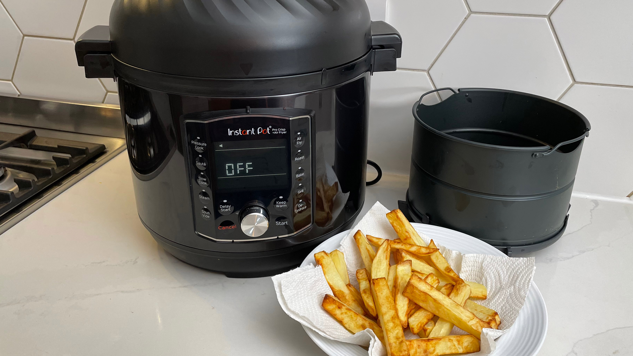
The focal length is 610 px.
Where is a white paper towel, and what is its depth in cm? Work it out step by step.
Position in the image: (470, 267)
Opposite edges: (276, 290), (530, 280)
Apparent span = √((530 − 276)² + (290 − 280)²) = 254 px
Physical span ≈ 28.6 cm
Distance = focal length × physical span / apparent span = 610 × 28.6 / 254 = 68.7 cm
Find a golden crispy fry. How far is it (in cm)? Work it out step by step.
Position in the image: (443, 306)
Opposite edges: (407, 283), (481, 330)
Apparent span = √((481 − 407)² + (330 − 283)²) = 88 px
Physical span ≈ 9.1 cm
Distance = focal length × physical span / apparent span = 610 × 9.1 / 88 = 63.1 cm
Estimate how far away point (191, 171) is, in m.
0.693
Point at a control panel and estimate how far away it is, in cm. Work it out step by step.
Position in the image: (250, 172)
Opposite edges: (246, 109), (254, 239)
Apparent span = √((254 − 246)² + (239 − 109)²) = 130 px
Physical span ≈ 14.8 cm
Distance = focal length × physical span / apparent span = 610 × 14.8 / 130 = 69.4 cm
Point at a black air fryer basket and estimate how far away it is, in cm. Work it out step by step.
Position in the image: (496, 166)
Opposite edges: (411, 155), (575, 175)
Apparent span = √((575 − 411)² + (175 − 155)²) = 165 px
Physical span ≈ 21.4 cm
Distance = focal length × physical span / apparent span = 610 × 21.4 / 165 = 79.1 cm
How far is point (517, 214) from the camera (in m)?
0.775
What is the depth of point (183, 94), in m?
0.648
